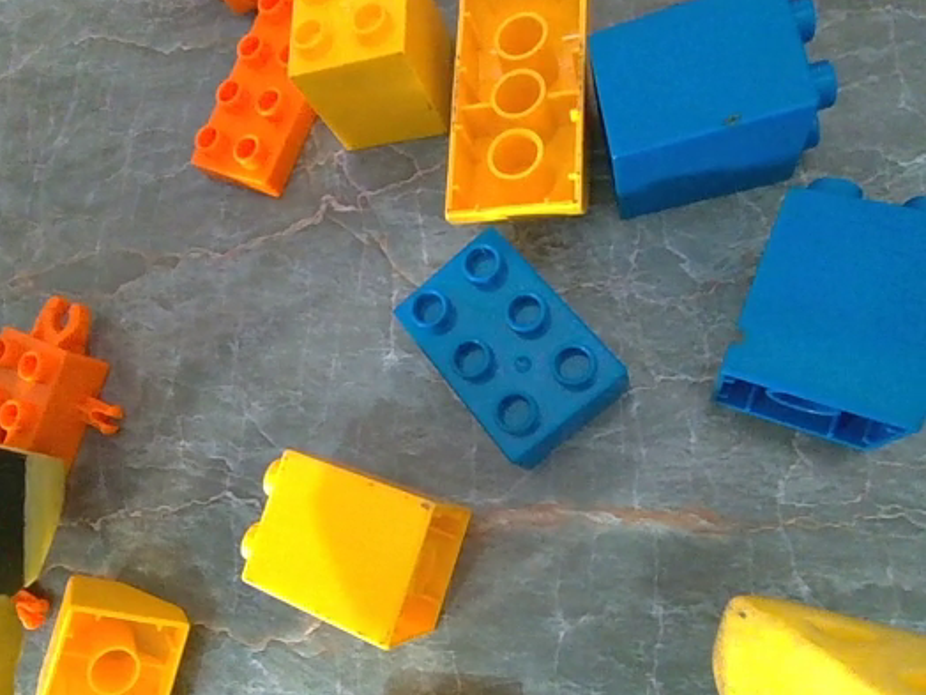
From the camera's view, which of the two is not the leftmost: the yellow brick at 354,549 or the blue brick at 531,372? the blue brick
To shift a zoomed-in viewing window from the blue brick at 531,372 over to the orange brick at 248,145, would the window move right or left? left
